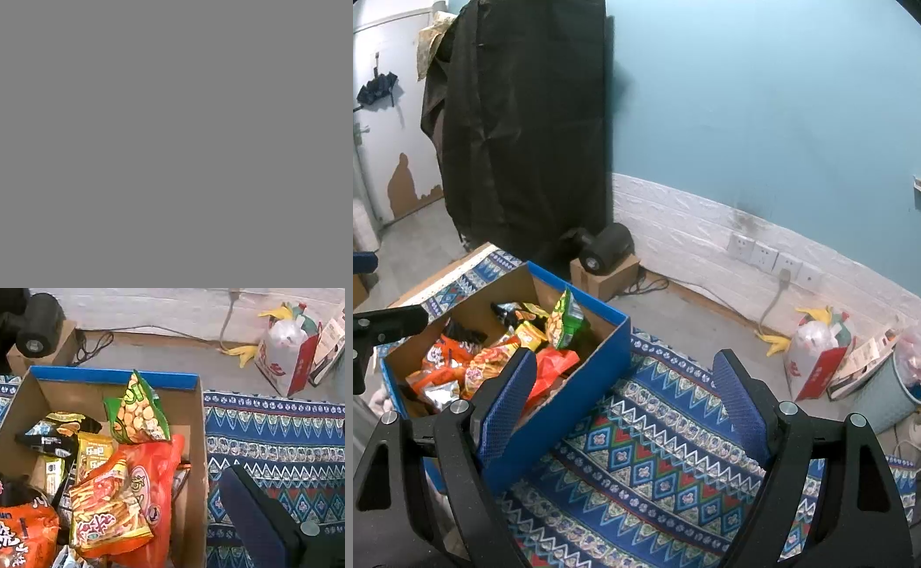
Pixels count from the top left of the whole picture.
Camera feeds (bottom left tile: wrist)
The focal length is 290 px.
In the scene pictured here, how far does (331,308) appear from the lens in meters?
0.900

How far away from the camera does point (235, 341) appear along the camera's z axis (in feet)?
3.524

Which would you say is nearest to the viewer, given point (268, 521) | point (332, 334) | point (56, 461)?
point (268, 521)

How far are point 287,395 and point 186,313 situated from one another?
463mm

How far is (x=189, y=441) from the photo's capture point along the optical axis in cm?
41.9

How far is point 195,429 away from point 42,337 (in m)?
0.658

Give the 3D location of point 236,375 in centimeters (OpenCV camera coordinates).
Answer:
(23.7, -18.0, 103.6)

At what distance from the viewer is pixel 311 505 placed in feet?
1.346

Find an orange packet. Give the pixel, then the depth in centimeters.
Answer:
(20,538), 26.2 centimeters

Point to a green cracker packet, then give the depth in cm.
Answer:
(139, 414), 31.4 cm

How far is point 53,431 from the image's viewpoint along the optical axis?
13.41 inches

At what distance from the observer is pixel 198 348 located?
1086 millimetres

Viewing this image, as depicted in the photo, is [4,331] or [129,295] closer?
[4,331]

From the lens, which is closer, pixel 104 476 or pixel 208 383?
pixel 104 476

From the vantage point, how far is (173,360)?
1.048 metres

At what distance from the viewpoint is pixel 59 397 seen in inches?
15.80

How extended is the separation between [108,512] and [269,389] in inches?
35.10

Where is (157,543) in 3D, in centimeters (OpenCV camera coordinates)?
(-1.0, 11.1, 26.5)

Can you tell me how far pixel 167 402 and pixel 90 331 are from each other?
0.793 metres

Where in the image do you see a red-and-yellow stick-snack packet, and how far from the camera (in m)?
[111, 509], 0.258 m

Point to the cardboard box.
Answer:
(189, 490)
